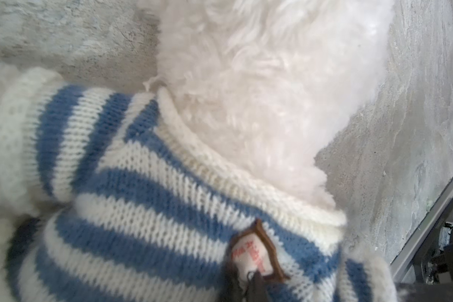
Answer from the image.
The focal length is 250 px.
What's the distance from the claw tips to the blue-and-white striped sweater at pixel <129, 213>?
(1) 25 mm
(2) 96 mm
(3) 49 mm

3

